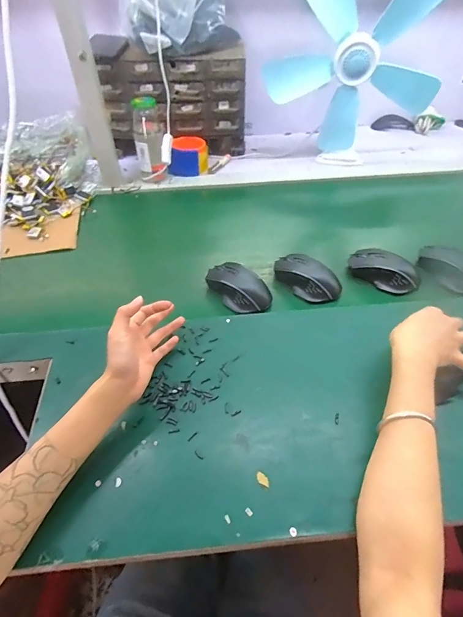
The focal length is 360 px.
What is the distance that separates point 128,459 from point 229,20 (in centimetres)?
94.8

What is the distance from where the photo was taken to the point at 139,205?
797 millimetres

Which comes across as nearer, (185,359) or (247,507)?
(247,507)

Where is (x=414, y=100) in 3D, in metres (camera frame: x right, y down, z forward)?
(0.386, -0.439, 0.768)

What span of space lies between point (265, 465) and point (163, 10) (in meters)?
0.803

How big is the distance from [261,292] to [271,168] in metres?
0.448

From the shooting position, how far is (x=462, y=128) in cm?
101.3

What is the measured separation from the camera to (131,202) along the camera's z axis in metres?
0.800

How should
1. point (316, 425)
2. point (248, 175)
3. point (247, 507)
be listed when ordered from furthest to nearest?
point (248, 175) → point (316, 425) → point (247, 507)

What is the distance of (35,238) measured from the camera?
71.6 cm

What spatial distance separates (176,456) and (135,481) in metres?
0.051

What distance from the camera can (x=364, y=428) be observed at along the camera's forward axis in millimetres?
440

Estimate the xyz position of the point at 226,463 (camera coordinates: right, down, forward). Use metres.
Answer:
(-0.005, 0.179, 0.420)

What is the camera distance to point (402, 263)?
602 mm

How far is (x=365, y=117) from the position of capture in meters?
1.050

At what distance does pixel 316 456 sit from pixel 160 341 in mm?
249

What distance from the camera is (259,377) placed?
0.493 metres

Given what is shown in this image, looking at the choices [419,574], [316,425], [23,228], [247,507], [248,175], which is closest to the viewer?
[419,574]

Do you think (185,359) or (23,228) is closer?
(185,359)

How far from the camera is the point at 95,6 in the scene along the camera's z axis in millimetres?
783

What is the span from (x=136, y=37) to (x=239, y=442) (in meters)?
0.775

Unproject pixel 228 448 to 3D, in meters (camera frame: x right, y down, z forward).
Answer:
(-0.004, 0.166, 0.431)

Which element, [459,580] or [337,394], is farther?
[459,580]
